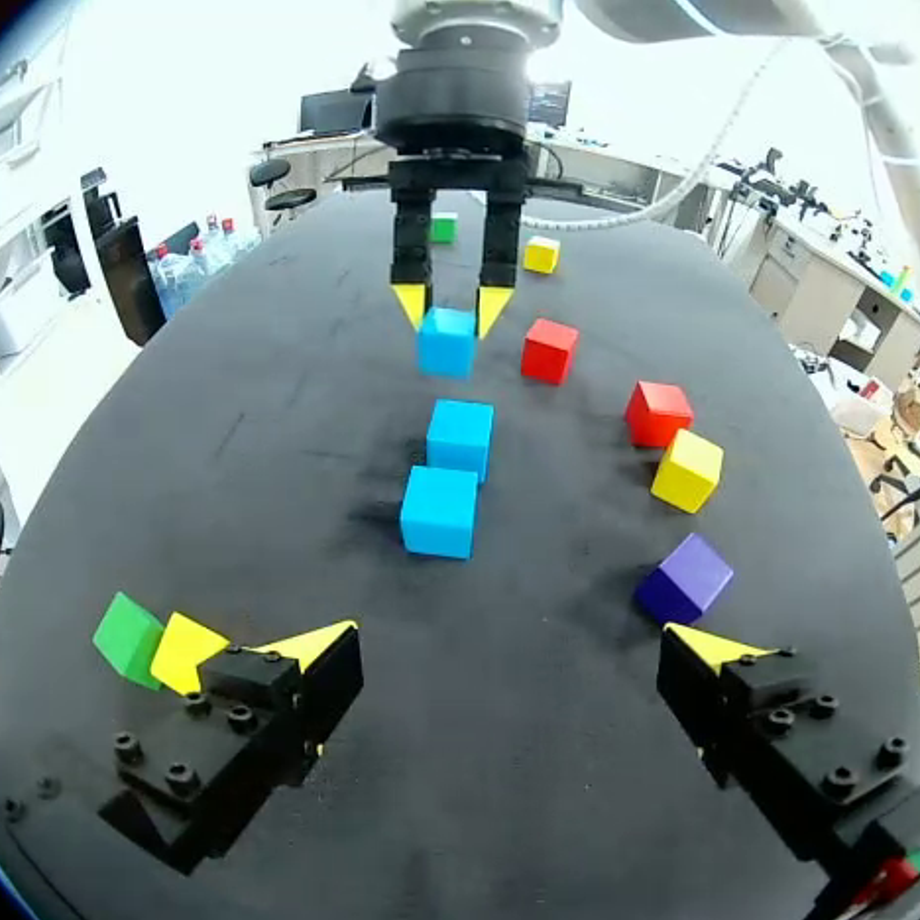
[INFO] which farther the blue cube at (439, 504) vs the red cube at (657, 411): the red cube
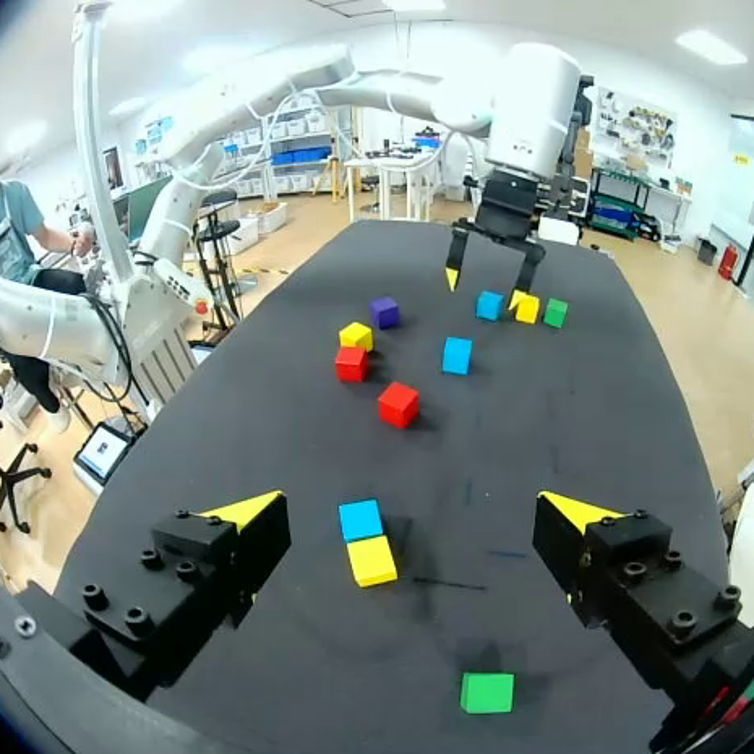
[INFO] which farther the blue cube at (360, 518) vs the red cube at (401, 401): the red cube
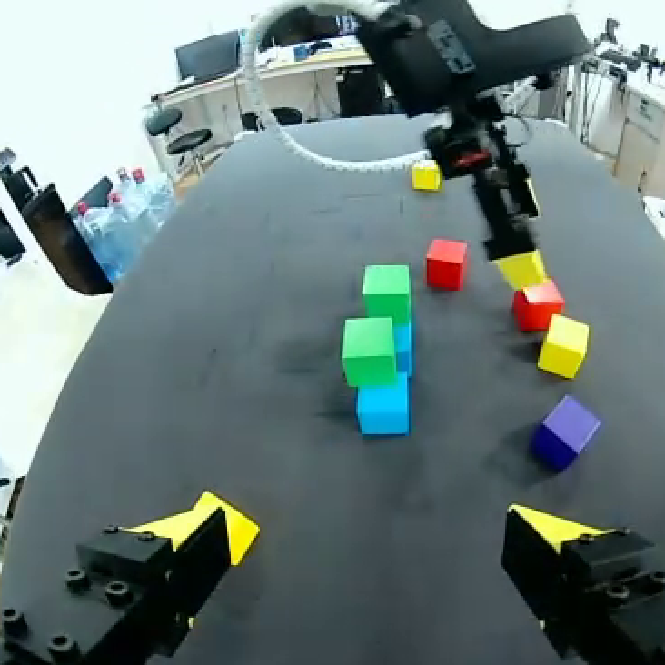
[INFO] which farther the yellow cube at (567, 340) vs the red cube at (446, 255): the red cube
